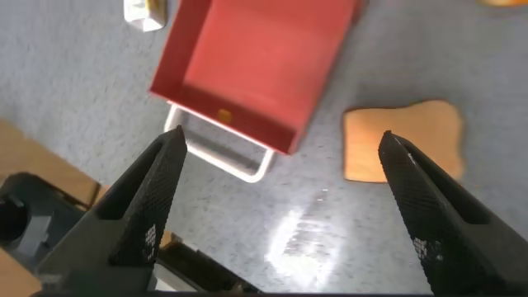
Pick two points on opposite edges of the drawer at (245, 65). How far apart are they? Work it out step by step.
Actual size ≈ 20.1 cm
Edges: (170, 33), (318, 97)
Size in pixels = √((318 − 170)² + (97 − 33)²) = 161 px
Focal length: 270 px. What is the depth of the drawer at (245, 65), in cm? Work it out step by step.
Depth = focal length × actual size ÷ size in pixels = 270 × 20.1 ÷ 161 = 33.7 cm
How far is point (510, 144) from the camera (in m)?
0.277
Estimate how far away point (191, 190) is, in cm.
38.5
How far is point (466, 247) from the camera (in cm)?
6.8
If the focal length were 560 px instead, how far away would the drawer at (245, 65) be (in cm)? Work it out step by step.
Depth = focal length × actual size ÷ size in pixels = 560 × 20.1 ÷ 161 = 69.9 cm
